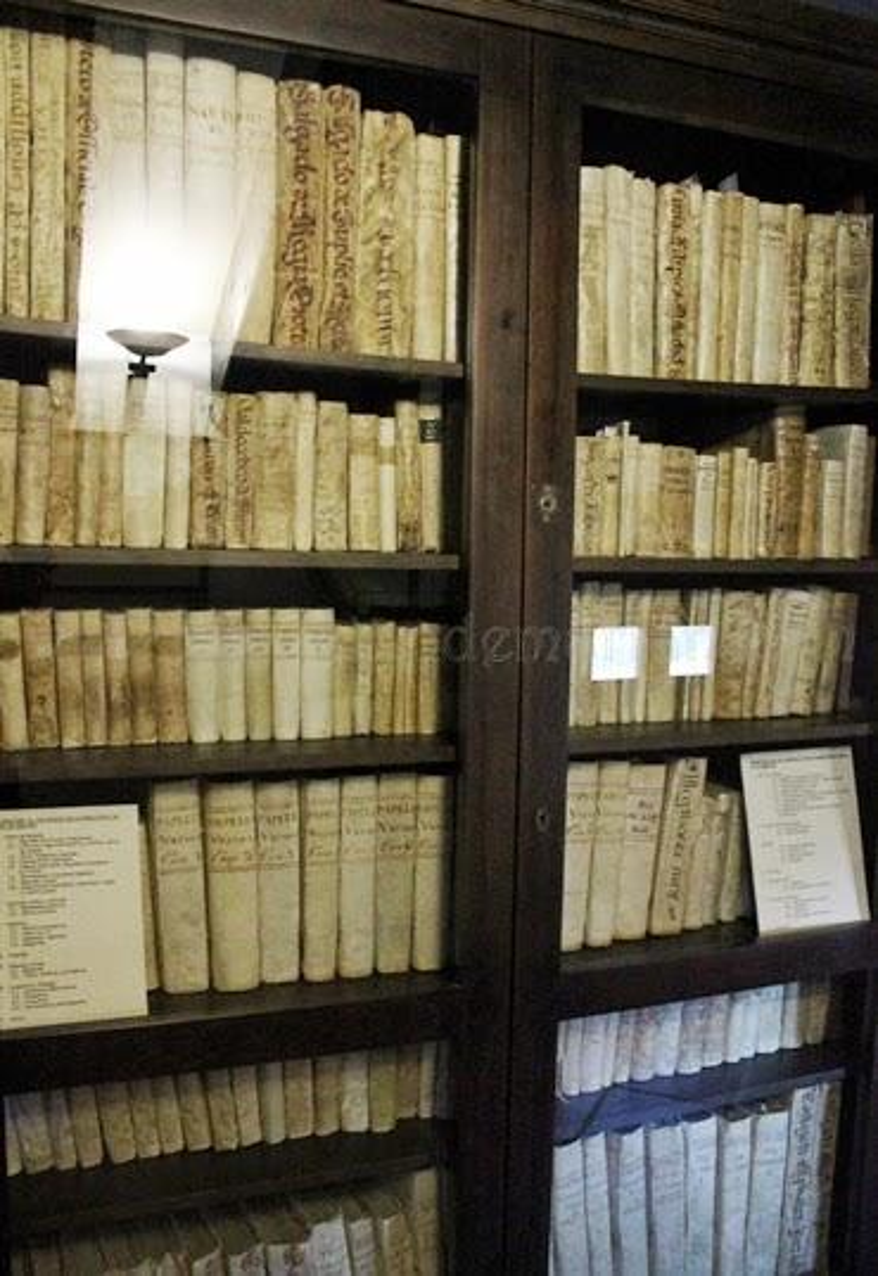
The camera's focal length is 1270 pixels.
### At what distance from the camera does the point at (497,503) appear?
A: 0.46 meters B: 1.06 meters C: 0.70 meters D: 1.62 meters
D

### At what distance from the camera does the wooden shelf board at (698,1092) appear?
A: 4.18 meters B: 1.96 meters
B

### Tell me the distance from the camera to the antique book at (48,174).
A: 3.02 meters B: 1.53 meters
B

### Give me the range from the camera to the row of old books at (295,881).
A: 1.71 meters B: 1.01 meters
A

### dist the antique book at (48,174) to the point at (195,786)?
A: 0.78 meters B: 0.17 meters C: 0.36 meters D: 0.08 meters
A

